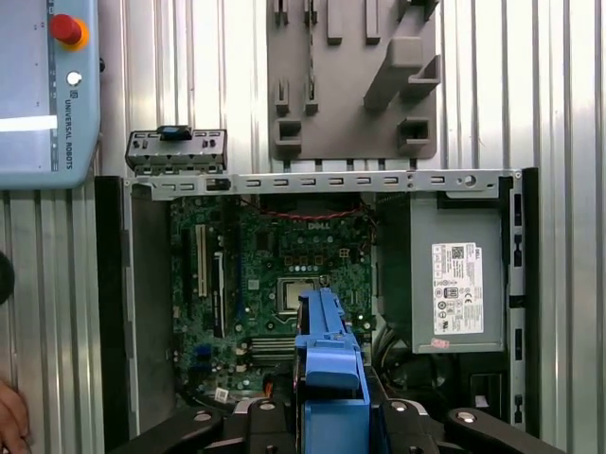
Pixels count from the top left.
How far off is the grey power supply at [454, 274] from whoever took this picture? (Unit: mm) The depth is 315 millimeters.
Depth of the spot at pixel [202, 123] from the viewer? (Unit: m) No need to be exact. The depth is 0.47 meters.
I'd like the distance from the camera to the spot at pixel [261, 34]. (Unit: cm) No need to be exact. Roughly 47 centimeters.
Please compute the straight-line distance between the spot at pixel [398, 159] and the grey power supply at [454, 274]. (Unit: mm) ~200 millimeters
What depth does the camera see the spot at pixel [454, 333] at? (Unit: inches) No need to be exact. Looks like 12 inches.
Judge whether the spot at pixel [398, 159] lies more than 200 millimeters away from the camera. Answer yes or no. yes
